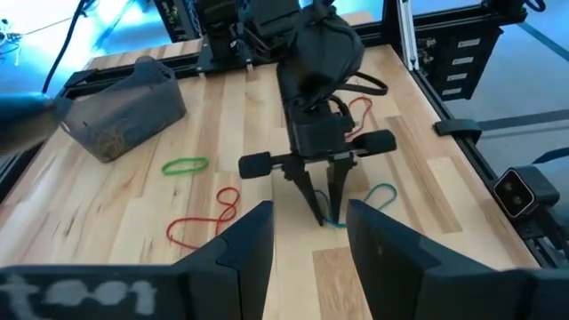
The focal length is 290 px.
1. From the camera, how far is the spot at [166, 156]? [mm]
The spot at [166, 156] has a depth from the camera of 487 mm.
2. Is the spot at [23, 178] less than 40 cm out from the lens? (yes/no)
no
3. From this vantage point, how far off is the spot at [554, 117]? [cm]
In this image, the depth of the spot at [554, 117] is roughly 157.7 cm.
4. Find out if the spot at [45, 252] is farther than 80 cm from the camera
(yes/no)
no
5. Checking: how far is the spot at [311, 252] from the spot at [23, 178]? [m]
The segment joining the spot at [311, 252] and the spot at [23, 178] has a length of 0.523 m.
